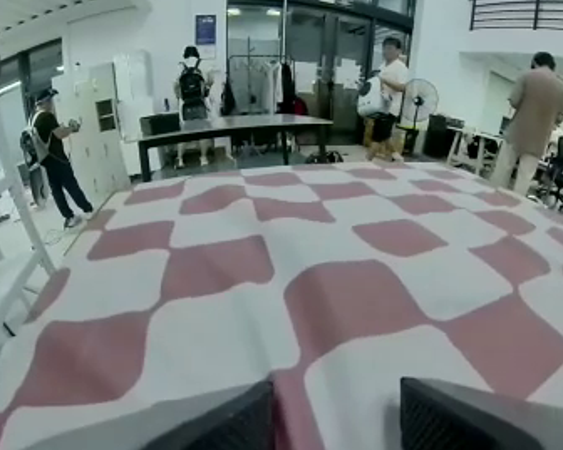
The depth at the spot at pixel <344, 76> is 4.44 m.
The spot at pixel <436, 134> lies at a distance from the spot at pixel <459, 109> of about 1.17 m.
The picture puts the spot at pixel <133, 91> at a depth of 3.23 m.
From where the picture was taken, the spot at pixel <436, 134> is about 4.52 m away.
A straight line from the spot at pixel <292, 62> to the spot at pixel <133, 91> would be 2.47 m long.
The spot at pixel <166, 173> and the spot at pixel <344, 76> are 3.57 m apart.
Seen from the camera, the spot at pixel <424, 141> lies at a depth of 4.74 m.
